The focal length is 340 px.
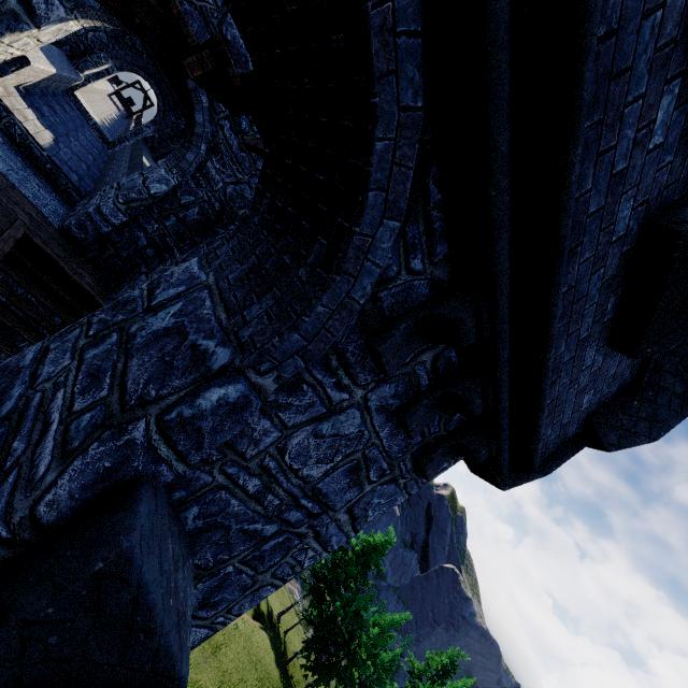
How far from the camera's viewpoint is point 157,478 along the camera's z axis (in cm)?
216

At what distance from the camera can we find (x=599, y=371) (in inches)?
146

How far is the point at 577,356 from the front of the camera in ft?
10.7

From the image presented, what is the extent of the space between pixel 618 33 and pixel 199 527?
4112 mm

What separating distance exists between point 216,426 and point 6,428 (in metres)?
1.81

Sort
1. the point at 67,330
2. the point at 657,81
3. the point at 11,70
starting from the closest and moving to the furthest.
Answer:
the point at 657,81
the point at 67,330
the point at 11,70

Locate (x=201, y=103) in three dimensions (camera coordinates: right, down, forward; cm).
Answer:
(-316, -533, 763)

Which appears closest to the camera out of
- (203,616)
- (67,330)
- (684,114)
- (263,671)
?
(684,114)

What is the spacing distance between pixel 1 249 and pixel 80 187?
5.30 m

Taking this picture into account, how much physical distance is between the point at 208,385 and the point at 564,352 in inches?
118

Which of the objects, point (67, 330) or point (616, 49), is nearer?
point (616, 49)

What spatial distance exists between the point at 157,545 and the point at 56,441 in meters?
0.99

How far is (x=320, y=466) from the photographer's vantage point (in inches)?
127

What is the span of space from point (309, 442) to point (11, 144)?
34.6ft

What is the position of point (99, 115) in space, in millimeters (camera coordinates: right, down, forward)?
(-17862, -16685, 25125)

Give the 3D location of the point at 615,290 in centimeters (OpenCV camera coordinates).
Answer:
(229, -45, 290)

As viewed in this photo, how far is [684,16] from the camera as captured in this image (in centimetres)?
170

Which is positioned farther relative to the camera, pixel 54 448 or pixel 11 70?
pixel 11 70

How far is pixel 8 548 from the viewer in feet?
6.41

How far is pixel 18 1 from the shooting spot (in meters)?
5.77

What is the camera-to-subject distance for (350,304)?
2.25 meters

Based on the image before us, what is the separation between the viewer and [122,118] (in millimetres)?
41906

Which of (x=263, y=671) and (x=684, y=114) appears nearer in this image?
(x=684, y=114)
